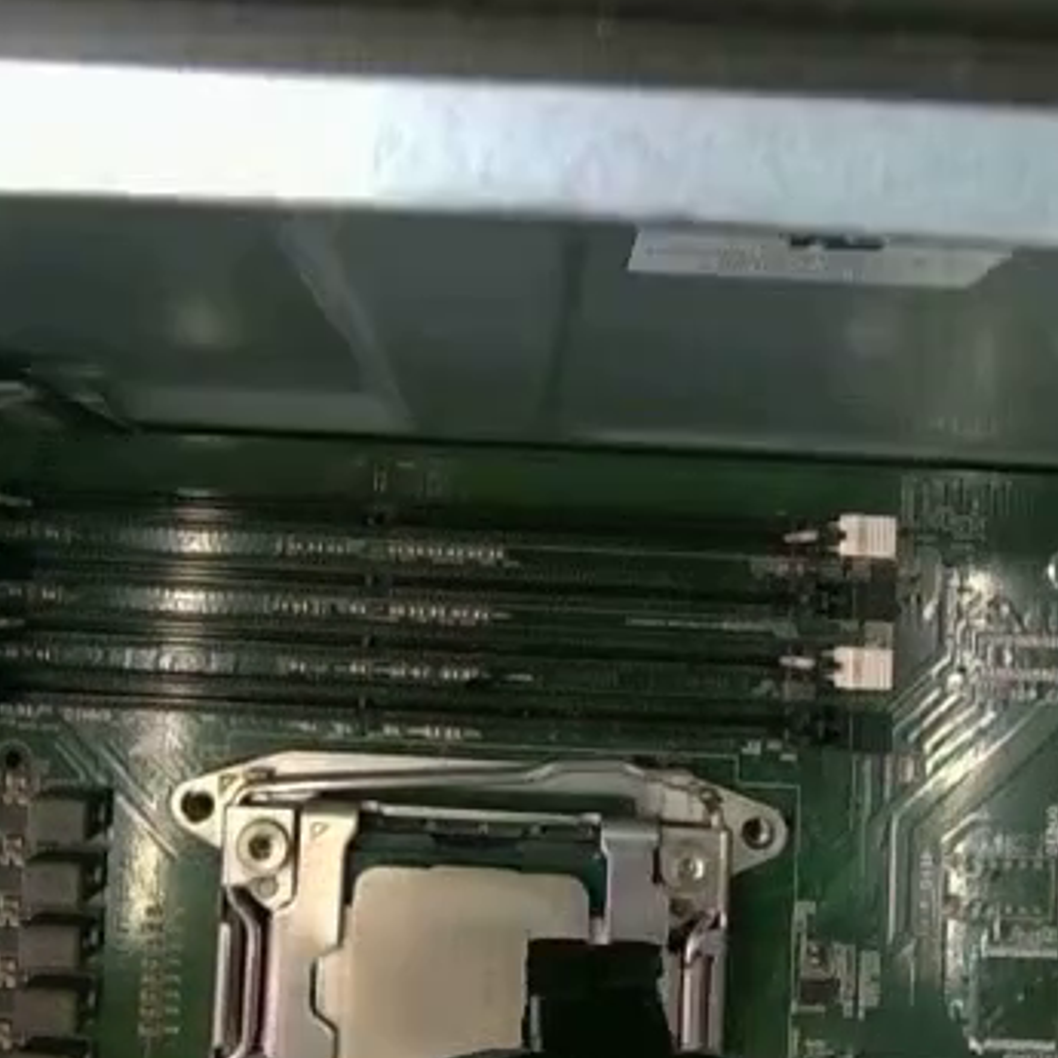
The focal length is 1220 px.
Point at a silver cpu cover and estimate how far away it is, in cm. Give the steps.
Location: (387, 881)
Endpoints: (222, 932), (722, 932)
Size in pixels = 722 - 222 = 500 px
Actual size ≈ 8.1 cm
Distance = focal length · actual size / size in pixels = 1220 · 8.1 / 500 = 19.8 cm
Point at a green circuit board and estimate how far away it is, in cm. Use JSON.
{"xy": [1001, 912], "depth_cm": 20.4}
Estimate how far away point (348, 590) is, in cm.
20.5
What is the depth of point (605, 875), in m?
0.198
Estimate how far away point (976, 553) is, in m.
0.207
